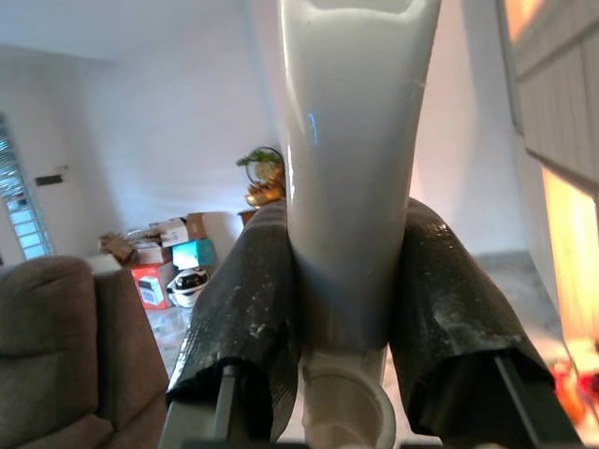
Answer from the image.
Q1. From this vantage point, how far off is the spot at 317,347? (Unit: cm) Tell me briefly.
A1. The estimated depth of the spot at 317,347 from the camera is 7.2 cm.

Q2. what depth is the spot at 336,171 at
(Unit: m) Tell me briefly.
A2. The camera sees the spot at 336,171 at a depth of 0.060 m.

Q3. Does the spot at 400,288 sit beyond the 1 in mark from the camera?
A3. Yes

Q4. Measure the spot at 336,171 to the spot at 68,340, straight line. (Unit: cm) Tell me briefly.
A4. The distance separating the spot at 336,171 and the spot at 68,340 is roughly 101.5 cm.

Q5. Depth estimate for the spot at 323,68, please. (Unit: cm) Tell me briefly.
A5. Seen from the camera, the spot at 323,68 lies at a depth of 5.9 cm.

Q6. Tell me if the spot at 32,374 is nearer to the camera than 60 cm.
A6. No

